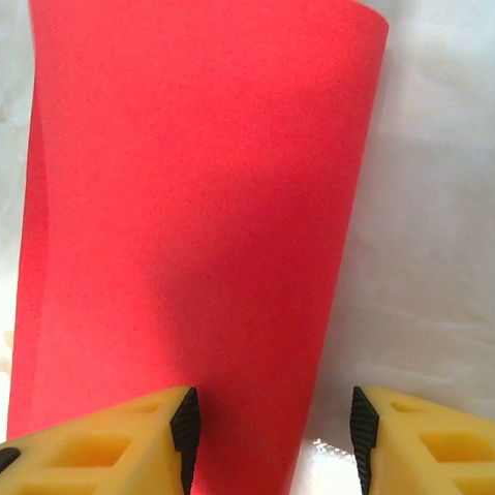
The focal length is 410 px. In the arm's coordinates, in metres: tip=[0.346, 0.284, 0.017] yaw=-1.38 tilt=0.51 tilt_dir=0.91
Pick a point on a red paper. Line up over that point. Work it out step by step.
Red paper: at (198, 131)
Spot straight below the gripper: (283, 397)
Error right in the image: about -0.020 m
Error up in the image: about 0.064 m
Image right, in the arm's axes = (cos(yaw), sin(yaw)) = (cos(-1.38), sin(-1.38)) = (0.190, -0.982)
Image up, in the arm's axes = (-sin(yaw), cos(yaw)) = (0.982, 0.190)
Move = error right * image right + error up * image up = -0.020 * (0.190, -0.982) + 0.064 * (0.982, 0.190) = (0.059, 0.032) m
Goal = tip + move = (0.346, 0.284) + (0.059, 0.032) = (0.405, 0.316) m
Length of the move = sqrt(0.059^2 + 0.032^2) = 0.067 m
Lined up before the move (within 0.02 m)? 0.067 >= 0.02, so no
